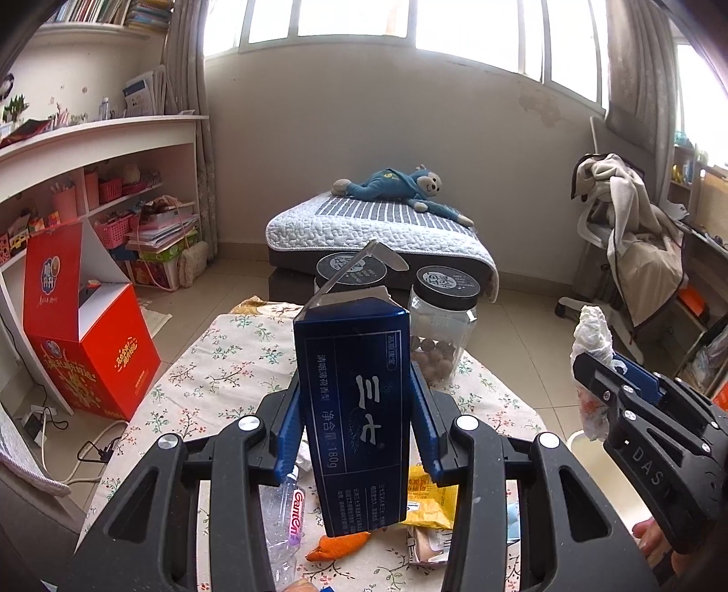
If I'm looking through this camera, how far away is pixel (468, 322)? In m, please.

0.36

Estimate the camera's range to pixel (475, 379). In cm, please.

43

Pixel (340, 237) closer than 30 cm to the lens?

No

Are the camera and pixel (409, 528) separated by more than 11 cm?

Yes

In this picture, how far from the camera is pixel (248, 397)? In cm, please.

36

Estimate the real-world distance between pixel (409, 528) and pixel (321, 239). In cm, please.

59

